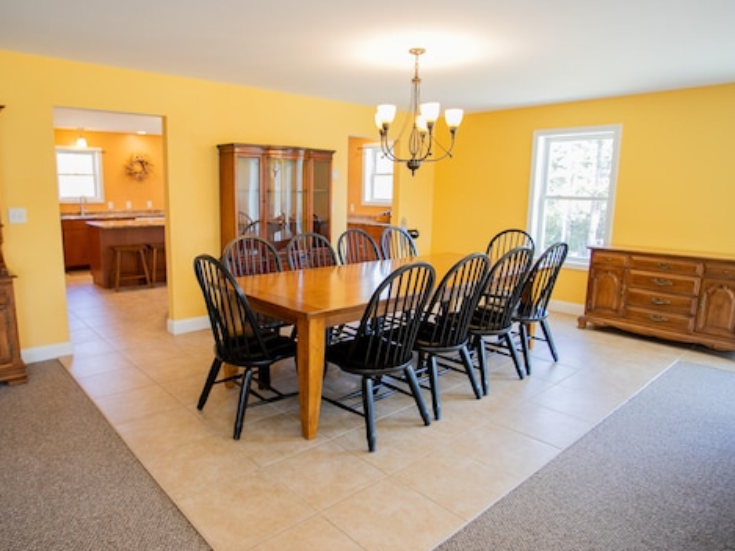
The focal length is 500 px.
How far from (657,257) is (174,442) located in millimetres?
4395

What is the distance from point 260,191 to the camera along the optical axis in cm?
495

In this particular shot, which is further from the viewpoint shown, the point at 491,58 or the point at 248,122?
the point at 248,122

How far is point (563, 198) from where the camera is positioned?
602 cm

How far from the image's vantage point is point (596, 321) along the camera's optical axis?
5.26 meters

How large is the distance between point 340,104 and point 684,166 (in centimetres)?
353

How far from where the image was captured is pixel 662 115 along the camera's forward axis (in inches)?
204

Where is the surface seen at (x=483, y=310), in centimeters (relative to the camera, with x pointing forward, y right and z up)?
(375, 83, -26)

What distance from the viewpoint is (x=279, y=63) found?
398cm

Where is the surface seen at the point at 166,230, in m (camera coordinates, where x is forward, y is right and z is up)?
(4.64, -1.92, 0.43)

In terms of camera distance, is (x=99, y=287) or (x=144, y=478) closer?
(x=144, y=478)

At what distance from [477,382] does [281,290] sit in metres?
1.52

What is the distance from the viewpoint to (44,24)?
2933mm

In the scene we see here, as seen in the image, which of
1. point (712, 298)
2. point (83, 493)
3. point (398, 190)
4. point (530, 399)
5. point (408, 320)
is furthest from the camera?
point (398, 190)

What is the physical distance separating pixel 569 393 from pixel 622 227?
265cm

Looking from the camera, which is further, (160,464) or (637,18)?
(637,18)

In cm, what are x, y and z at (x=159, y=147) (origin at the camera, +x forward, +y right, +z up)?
(900, -388, 237)

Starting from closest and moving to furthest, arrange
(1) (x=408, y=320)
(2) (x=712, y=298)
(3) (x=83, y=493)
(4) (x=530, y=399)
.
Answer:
1. (3) (x=83, y=493)
2. (1) (x=408, y=320)
3. (4) (x=530, y=399)
4. (2) (x=712, y=298)

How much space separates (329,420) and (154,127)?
6719 mm

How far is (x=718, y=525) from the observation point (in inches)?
89.8

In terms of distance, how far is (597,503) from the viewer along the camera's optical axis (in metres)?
2.39

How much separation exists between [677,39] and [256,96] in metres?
3.49

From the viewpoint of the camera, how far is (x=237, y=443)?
2707 mm
